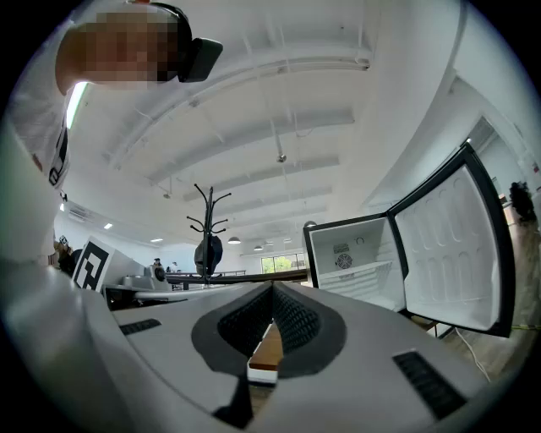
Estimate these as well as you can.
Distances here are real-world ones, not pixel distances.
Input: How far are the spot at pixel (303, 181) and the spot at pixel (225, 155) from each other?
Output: roughly 299 cm
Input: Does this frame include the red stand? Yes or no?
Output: no
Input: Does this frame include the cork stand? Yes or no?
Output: no
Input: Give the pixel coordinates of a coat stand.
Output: (209, 221)
